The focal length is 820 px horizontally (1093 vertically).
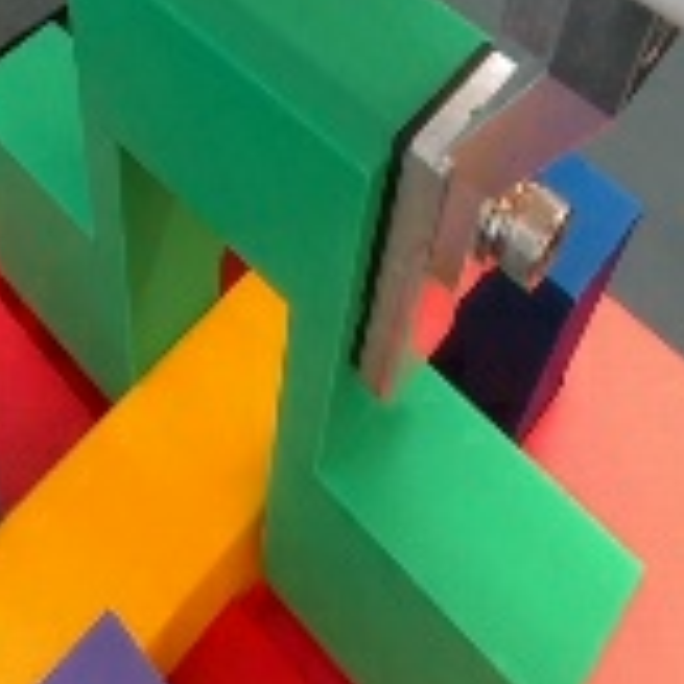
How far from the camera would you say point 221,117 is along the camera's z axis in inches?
5.07

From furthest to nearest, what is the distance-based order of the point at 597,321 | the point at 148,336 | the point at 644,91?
1. the point at 644,91
2. the point at 597,321
3. the point at 148,336

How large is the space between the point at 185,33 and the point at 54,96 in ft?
0.288

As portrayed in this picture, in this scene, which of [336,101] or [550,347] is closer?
[336,101]

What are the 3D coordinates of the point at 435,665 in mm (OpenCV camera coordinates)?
(17, 46, 159)

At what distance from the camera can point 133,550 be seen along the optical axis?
0.550ft

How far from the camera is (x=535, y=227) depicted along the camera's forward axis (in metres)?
0.116

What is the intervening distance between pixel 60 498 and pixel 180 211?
55 mm

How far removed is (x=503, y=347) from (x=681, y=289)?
0.561 feet

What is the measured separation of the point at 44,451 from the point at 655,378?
0.172 metres

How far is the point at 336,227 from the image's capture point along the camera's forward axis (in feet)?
0.400

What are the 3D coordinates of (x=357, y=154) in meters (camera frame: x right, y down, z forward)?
(0.002, -0.019, 0.115)

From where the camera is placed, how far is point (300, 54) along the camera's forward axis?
0.124 m

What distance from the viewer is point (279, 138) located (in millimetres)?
122

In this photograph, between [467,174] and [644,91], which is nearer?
[467,174]

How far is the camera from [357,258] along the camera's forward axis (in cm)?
12.4

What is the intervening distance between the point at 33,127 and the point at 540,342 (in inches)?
4.91

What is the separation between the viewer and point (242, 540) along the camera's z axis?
181 millimetres

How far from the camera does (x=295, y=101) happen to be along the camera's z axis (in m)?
0.118

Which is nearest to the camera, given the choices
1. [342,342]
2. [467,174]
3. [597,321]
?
[467,174]

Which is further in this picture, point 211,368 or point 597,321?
point 597,321

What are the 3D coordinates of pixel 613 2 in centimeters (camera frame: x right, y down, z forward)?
(2.9, -2.8, 9.7)

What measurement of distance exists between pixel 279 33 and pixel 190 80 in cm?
1.6
